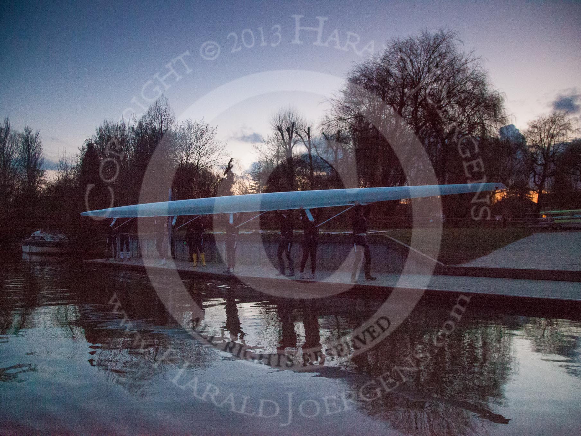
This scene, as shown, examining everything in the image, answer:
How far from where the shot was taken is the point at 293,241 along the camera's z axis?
17.8 metres

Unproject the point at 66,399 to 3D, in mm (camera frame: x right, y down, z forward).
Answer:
(-2306, 1860, 4865)

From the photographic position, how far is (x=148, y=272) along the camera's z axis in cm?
1770

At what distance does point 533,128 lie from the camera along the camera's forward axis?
48653 millimetres

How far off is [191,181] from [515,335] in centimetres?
2768

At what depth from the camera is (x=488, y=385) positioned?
16.6 feet

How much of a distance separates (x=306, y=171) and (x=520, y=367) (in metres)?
36.0

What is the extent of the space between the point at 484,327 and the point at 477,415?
3.82m

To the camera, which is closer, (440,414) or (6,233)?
(440,414)

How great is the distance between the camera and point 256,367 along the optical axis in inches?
230

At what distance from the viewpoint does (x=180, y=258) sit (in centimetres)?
2245

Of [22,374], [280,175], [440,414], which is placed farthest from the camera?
[280,175]

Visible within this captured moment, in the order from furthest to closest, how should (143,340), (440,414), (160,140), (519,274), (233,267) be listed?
(160,140)
(233,267)
(519,274)
(143,340)
(440,414)

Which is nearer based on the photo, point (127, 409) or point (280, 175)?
point (127, 409)

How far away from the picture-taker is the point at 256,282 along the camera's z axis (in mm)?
13936

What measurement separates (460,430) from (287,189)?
1387 inches

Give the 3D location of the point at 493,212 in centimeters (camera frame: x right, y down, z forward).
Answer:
(1541, -43, 3589)

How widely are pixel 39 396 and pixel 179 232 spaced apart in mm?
24402

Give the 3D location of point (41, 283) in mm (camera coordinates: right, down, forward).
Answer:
(-7852, 2058, 14913)

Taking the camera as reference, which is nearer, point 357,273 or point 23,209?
point 357,273

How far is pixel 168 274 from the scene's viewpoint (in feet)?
55.6

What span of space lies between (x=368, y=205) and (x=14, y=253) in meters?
30.9

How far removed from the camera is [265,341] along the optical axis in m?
7.09
